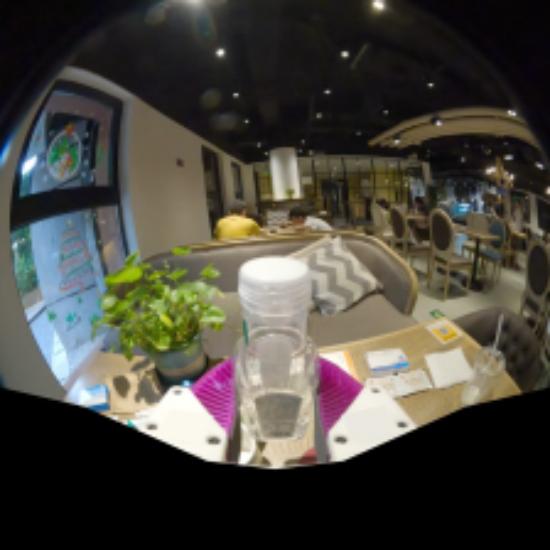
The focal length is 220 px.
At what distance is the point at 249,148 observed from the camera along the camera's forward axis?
5023 millimetres

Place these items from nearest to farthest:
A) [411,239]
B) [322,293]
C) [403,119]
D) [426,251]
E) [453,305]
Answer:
1. [322,293]
2. [453,305]
3. [426,251]
4. [411,239]
5. [403,119]

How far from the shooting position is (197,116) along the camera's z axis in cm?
253.1

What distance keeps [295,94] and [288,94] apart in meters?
0.12

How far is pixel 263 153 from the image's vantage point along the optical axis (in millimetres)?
5245

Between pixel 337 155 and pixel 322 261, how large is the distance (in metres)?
5.26

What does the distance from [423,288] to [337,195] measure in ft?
13.62

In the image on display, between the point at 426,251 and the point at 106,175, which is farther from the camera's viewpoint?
the point at 426,251

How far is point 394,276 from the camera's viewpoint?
1.04m

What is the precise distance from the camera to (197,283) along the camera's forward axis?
1.233 feet

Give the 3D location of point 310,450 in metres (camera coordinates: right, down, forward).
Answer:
(0.056, 0.281, 0.249)

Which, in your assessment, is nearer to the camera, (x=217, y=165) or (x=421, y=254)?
(x=421, y=254)

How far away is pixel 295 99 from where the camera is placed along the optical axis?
264.5 centimetres

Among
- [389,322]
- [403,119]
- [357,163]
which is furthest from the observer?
[357,163]

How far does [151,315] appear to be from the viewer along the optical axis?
0.35 meters

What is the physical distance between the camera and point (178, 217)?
89.21 inches

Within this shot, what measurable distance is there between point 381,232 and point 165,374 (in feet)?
12.27

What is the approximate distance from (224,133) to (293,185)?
6.533ft

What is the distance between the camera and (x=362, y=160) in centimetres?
520.4

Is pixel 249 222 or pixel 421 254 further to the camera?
pixel 421 254

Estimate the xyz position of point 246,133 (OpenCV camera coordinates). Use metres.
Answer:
(-0.630, -3.095, 3.968)

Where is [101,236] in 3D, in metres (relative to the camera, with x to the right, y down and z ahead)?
(-1.293, -0.279, 1.180)

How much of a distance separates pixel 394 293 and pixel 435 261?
1547 millimetres
